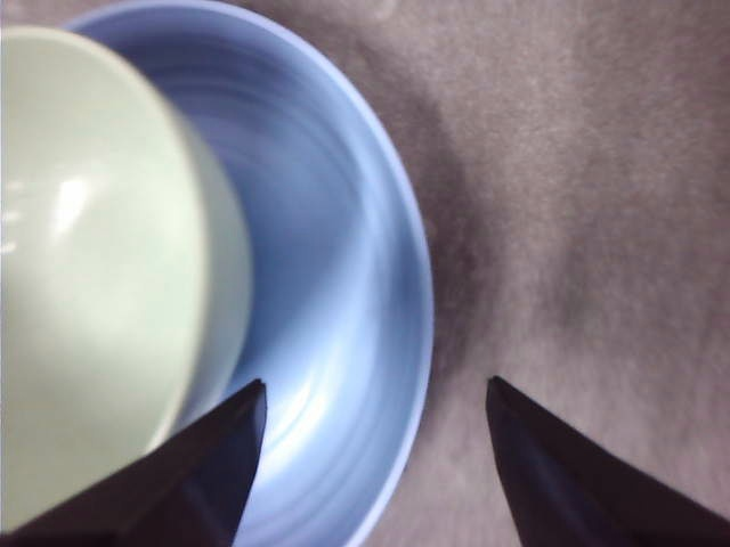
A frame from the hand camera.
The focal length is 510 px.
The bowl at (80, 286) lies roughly 13.5 cm from the fingertips.
